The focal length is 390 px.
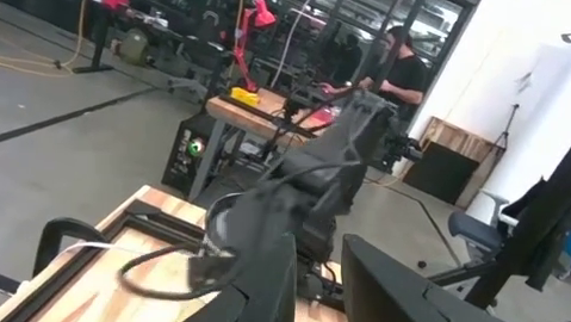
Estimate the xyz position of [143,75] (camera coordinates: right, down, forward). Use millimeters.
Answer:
(-1862, -1113, 5116)

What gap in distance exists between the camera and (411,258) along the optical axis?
11.085 ft

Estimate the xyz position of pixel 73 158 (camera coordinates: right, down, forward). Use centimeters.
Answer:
(-145.5, -1.9, 263.6)

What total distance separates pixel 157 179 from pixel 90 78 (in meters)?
2.13

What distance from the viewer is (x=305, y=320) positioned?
28.87 inches

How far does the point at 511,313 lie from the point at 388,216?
1.48 metres

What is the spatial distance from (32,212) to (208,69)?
10.643 ft

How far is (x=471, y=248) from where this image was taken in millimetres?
2892

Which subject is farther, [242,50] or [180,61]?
[180,61]

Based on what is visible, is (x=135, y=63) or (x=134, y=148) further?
(x=135, y=63)

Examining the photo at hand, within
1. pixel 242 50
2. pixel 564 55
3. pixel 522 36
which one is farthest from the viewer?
pixel 522 36

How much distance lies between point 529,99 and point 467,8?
1356 mm

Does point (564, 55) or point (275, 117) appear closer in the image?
point (275, 117)

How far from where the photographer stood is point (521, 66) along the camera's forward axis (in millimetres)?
4710

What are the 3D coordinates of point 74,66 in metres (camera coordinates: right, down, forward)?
(-2.372, -1.062, 4.371)

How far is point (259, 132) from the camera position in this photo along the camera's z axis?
2.00 meters

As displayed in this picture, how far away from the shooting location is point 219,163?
2.96m

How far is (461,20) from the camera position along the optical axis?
492.0 cm

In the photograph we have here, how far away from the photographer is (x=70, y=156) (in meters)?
2.64

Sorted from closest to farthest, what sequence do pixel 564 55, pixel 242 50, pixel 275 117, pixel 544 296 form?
pixel 275 117 < pixel 242 50 < pixel 544 296 < pixel 564 55

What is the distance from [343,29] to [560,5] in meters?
2.48

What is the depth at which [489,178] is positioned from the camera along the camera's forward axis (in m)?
5.07

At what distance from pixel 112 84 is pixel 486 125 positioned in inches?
182.14
